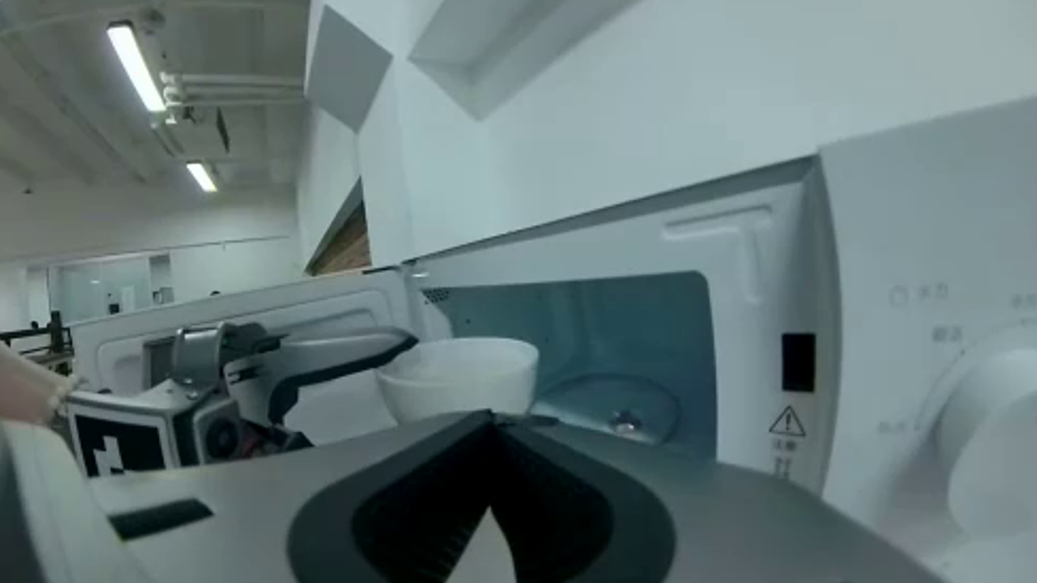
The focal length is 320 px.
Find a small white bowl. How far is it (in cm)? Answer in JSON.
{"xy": [426, 367], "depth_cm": 19.4}
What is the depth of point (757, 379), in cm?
9.2
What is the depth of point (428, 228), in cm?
59.7
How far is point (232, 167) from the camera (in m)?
3.511
